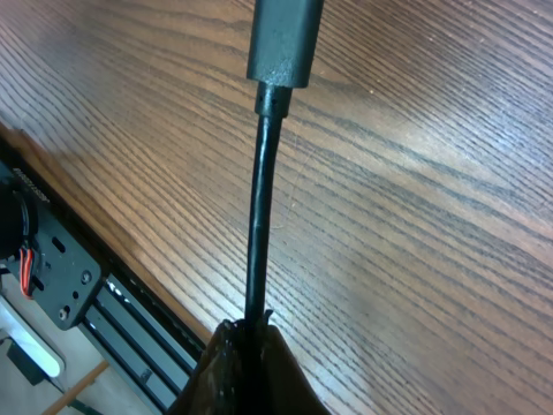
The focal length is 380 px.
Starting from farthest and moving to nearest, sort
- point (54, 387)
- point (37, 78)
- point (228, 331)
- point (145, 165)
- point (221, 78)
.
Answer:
point (54, 387), point (37, 78), point (145, 165), point (221, 78), point (228, 331)

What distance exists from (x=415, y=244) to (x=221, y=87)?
16.2 cm

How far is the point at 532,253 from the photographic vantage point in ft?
0.670

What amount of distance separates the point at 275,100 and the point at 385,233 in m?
0.165

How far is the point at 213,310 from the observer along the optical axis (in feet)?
0.884

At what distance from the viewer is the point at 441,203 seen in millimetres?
217

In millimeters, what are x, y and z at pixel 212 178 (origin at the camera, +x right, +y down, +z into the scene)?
(-45, -21, 262)

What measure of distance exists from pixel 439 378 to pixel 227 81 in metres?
0.229

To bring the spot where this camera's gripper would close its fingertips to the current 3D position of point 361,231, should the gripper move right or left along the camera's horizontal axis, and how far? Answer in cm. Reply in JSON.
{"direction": "right", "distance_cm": 5.7}

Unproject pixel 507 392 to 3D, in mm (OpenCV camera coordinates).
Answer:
(128, 102, 213)

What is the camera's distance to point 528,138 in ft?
0.660

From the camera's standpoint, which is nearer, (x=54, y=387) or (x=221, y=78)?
(x=221, y=78)

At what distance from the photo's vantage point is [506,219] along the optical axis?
0.679 feet

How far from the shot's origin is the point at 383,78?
0.728 ft

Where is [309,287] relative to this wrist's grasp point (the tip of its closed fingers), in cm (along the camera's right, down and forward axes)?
(2.6, 1.8, 15.0)

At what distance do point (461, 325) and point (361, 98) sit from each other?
0.144 m

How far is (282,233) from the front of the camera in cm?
24.8

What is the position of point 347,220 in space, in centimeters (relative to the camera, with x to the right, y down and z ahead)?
(4.3, 0.8, 23.4)

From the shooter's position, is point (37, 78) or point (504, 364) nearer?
point (504, 364)

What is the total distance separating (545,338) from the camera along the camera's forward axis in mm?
205

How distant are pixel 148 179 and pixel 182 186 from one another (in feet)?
0.103

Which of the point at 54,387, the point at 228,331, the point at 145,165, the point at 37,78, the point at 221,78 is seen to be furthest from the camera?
the point at 54,387

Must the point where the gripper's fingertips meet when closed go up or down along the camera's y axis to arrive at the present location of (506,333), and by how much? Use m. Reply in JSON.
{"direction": "down", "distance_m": 0.035}

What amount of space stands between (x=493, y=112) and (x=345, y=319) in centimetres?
14.6

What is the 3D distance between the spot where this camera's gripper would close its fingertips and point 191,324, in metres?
0.198

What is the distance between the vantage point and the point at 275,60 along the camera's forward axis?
0.257ft

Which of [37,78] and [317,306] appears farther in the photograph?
[37,78]
